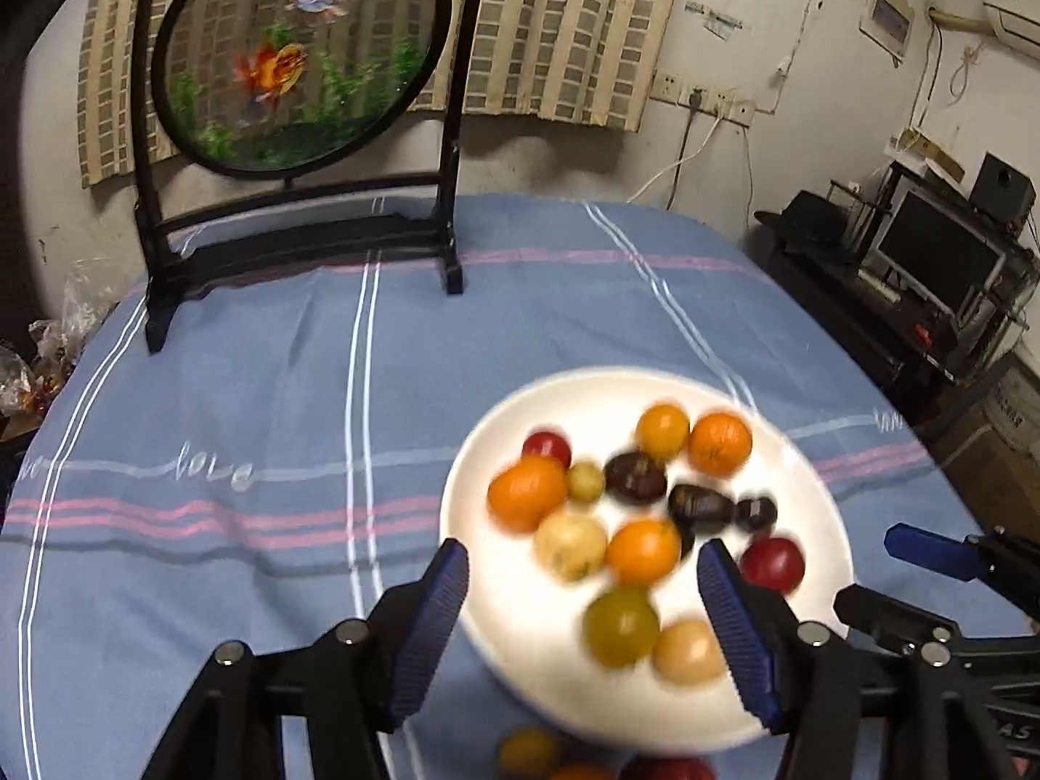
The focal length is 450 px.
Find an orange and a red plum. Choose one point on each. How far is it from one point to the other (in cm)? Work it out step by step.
Orange: at (643, 550), depth: about 20.9 cm
Red plum: at (772, 563), depth: about 22.5 cm
Difference across the image: about 7.8 cm
Depth difference = 22.5 - 20.9 = 1.6 cm
Distance = sqrt(difference across the image^2 + depth difference^2) = sqrt(7.8^2 + 1.6^2) = 8.0 cm
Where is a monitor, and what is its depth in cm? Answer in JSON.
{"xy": [937, 249], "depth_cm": 98.0}
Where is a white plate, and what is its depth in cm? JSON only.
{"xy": [807, 476], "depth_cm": 29.4}
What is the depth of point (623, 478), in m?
0.267
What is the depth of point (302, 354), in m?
0.312
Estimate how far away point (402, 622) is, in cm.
8.0
